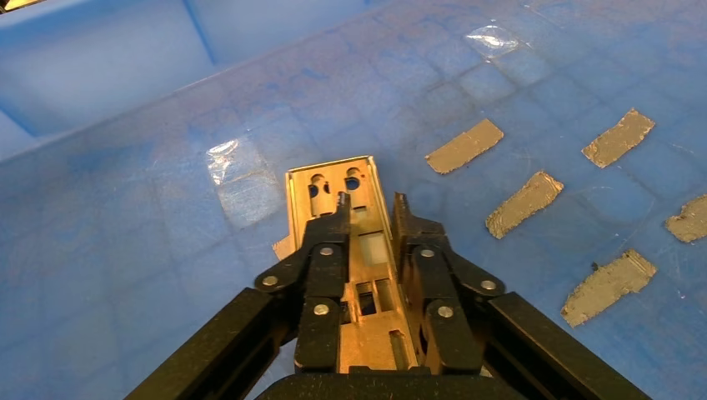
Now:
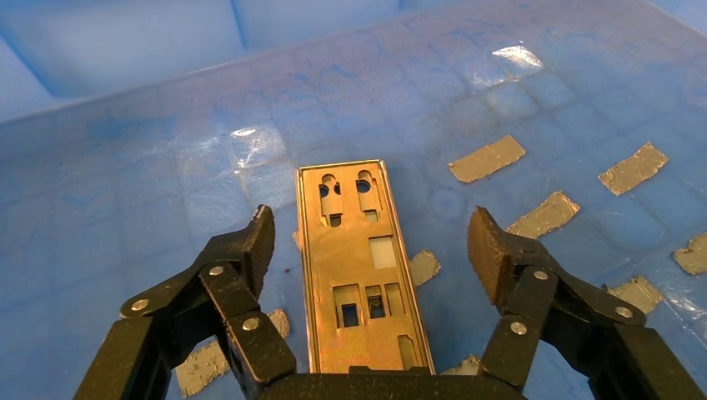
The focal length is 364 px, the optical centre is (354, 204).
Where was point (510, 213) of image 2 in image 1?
[492, 200]
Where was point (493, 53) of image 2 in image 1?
[466, 36]
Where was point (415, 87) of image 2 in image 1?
[387, 81]
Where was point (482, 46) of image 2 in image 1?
[453, 30]
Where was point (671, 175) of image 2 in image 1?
[658, 140]
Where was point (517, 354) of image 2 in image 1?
on the gripper
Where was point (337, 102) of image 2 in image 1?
[309, 107]
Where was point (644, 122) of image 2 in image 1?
[627, 88]
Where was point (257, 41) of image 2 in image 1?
[225, 55]
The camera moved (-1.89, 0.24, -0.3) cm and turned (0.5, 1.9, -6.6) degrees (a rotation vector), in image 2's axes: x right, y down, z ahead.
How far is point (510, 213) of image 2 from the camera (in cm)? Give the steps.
Match in image 1: (492, 200)
Lens distortion: small
Corrected for the turn = (492, 200) rotated by (-0.5, -1.9, 6.6) degrees = (478, 218)
Disparity in x = 478 - 510 = -32 px
Pixels from centre = 478 - 354 = 124 px
Depth = (focal length · move right - pixels from centre · move ahead) / disparity = (364 · (-1.89) - 124 · (-0.3)) / (-32) = (-687.96 - (-37.2)) / (-32) = -650.76 / (-32) = 20.3 cm
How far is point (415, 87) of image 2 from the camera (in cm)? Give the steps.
Match in image 1: (387, 81)
Lens distortion: small
Corrected for the turn = (387, 81) rotated by (-0.5, -1.9, 6.6) degrees = (388, 89)
Disparity in x = 388 - 415 = -27 px
Pixels from centre = 388 - 354 = 34 px
Depth = (focal length · move right - pixels from centre · move ahead) / disparity = (364 · (-1.89) - 34 · (-0.3)) / (-27) = (-687.96 - (-10.2)) / (-27) = -677.76 / (-27) = 25.1 cm
